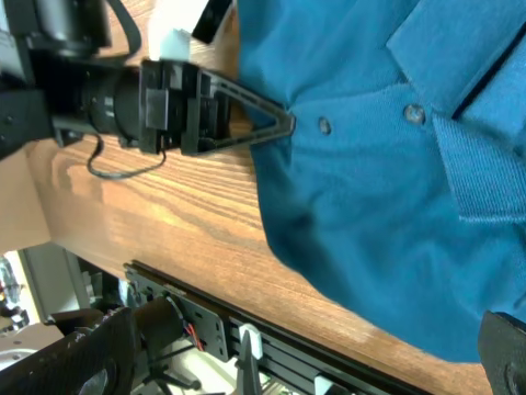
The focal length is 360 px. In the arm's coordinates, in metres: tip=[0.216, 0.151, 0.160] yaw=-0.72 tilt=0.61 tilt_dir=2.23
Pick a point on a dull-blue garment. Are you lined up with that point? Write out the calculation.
Dull-blue garment: pixel (437, 193)
Spot straight below the gripper: (462, 189)
Gap right in the picture ≈ -0.016 m
Gap up in the picture ≈ -0.007 m
Picture right, in the arm's axes = (cos(yaw), sin(yaw)) = (cos(-0.72), sin(-0.72)) = (0.752, -0.659)
Picture up, in the arm's axes = (-sin(yaw), cos(yaw)) = (0.659, 0.752)
Move = gap right × picture right + gap up × picture up = -0.016 × (0.752, -0.659) + (-0.007) × (0.659, 0.752) = (-0.017, 0.005) m
Target = tip + move = (0.216, 0.151) + (-0.017, 0.005) = (0.199, 0.156) m
Distance to move = √((-0.017)² + 0.005²) = 0.018 m
Lined up (within 0.02 m)? 0.018 < 0.02, so yes
